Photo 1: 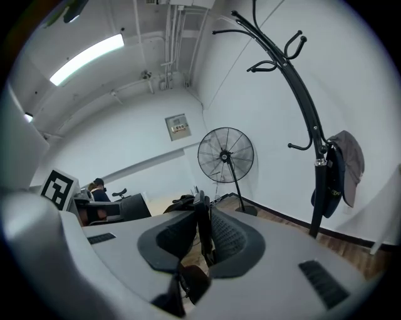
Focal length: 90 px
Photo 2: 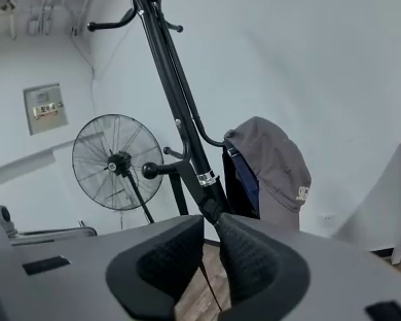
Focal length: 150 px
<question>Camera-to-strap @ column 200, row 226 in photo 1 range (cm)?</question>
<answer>10</answer>
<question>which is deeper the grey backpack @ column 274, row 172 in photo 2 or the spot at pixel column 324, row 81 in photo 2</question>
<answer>spot at pixel column 324, row 81 in photo 2</answer>
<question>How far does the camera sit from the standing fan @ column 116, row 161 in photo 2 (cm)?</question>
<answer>128</answer>
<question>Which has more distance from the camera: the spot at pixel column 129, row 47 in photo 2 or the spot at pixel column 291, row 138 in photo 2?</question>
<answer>spot at pixel column 129, row 47 in photo 2</answer>
